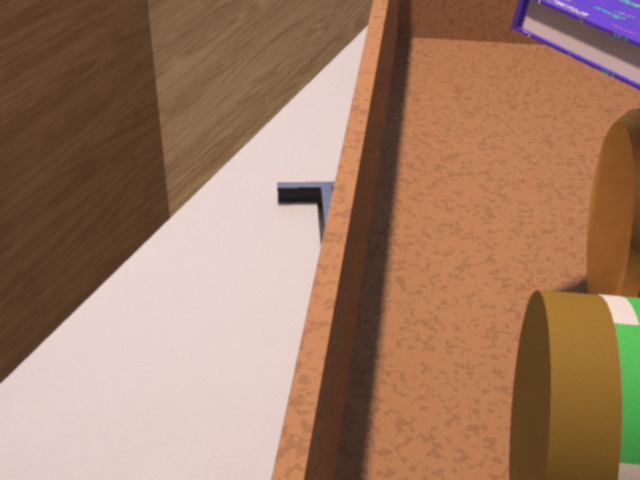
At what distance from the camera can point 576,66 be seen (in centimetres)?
48.4

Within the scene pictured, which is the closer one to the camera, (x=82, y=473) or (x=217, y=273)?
(x=82, y=473)

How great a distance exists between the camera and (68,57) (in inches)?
32.92

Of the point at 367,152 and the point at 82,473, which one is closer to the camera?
the point at 82,473

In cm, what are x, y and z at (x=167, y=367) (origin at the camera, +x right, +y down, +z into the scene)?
(-5.0, 4.2, 29.6)

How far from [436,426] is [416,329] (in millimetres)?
44

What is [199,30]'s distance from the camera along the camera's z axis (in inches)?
90.60

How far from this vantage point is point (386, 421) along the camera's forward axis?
0.896ft

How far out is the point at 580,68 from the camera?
0.482m

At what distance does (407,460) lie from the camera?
26.1cm

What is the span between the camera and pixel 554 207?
1.217ft

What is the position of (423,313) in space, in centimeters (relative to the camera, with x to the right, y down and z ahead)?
(3.6, 2.6, 31.5)

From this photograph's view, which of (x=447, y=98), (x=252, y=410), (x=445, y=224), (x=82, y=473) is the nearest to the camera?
(x=82, y=473)

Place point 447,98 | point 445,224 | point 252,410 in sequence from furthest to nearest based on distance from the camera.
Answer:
1. point 447,98
2. point 445,224
3. point 252,410

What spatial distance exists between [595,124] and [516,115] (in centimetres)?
3.7

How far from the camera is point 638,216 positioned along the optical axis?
26.2 centimetres

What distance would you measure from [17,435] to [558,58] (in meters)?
0.349

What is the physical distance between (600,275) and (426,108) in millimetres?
166

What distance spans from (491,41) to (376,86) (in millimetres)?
212

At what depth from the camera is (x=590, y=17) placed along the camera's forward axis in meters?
0.252

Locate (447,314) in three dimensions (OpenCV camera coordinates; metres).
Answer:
(0.044, 0.026, 0.314)

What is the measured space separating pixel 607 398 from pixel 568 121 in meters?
0.260
